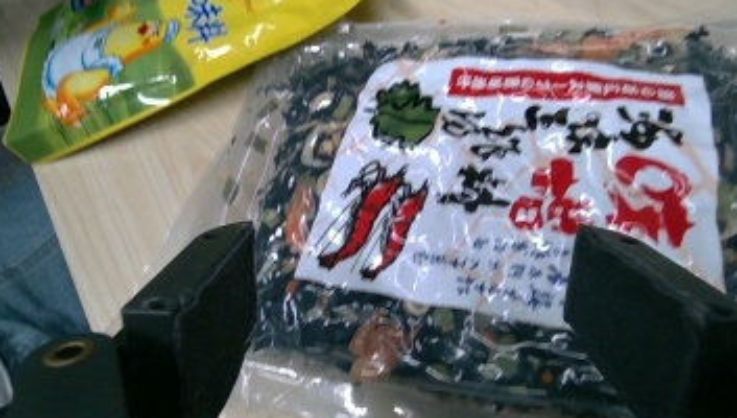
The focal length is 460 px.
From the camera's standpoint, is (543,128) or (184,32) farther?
(184,32)

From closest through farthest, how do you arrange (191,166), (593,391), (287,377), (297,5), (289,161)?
(593,391)
(287,377)
(289,161)
(191,166)
(297,5)

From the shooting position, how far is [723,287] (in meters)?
0.116

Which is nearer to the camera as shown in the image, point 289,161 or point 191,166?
point 289,161

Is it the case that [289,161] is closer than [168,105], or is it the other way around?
[289,161]

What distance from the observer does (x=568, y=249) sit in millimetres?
129

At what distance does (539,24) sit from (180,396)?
0.183 meters

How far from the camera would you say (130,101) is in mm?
216

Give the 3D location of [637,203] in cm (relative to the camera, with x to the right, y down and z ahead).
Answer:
(7.8, -0.1, 13.1)

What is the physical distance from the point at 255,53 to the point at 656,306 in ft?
0.630

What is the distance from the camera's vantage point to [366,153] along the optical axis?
165mm

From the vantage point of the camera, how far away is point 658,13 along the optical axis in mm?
190

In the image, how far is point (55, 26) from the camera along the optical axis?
0.847 feet

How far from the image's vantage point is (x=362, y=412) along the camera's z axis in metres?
0.125

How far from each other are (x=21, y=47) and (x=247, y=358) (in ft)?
0.954

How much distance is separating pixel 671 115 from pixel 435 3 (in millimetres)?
126

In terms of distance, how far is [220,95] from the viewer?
8.93 inches

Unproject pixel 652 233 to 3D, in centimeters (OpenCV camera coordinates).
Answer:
(7.9, 0.7, 12.6)

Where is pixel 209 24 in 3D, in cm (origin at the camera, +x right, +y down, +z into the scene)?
(-7.9, -9.2, 22.6)

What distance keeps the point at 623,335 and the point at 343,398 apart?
7.8cm

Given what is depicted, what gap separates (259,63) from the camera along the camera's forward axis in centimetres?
22.0

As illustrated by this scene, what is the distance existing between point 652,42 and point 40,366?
202mm

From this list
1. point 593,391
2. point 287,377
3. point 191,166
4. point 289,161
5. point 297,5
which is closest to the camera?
point 593,391
